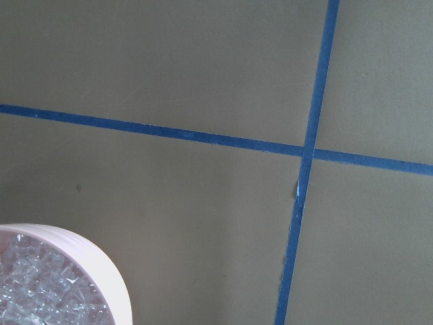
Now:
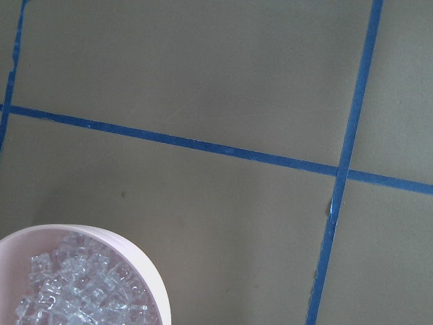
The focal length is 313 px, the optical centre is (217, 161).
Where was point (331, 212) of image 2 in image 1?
[298, 195]
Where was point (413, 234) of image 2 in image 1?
[383, 213]
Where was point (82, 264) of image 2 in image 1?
[35, 264]
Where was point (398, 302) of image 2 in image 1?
[370, 283]
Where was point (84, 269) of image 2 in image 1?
[37, 270]
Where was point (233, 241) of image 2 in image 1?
[197, 230]
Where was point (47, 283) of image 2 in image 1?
out of view
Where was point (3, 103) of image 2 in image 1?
out of view
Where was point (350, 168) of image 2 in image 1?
[316, 147]
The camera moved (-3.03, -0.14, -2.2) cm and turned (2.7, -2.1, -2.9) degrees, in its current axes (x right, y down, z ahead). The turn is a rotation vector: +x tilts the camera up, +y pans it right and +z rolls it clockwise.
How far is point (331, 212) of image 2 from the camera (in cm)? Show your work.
In image 1: (298, 195)
Lens distortion: small
With the camera's turn undone = (298, 195) rotated by (-2.7, 2.1, 2.9) degrees = (309, 215)
Disparity in x = 309 - 331 = -22 px
Pixels from centre = 309 - 217 = 92 px
Depth = (focal length * move right - pixels from centre * move ahead) / disparity = (313 * (-3.03) - 92 * (-2.2)) / (-22) = (-948.39 - (-202.4)) / (-22) = -745.99 / (-22) = 33.9 cm
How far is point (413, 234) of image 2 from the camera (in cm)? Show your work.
In image 1: (383, 213)
Lens distortion: small
With the camera's turn undone = (383, 213) rotated by (-2.7, 2.1, 2.9) degrees = (396, 238)
Disparity in x = 396 - 413 = -17 px
Pixels from centre = 396 - 217 = 179 px
Depth = (focal length * move right - pixels from centre * move ahead) / disparity = (313 * (-3.03) - 179 * (-2.2)) / (-17) = (-948.39 - (-393.8)) / (-17) = -554.59 / (-17) = 32.6 cm
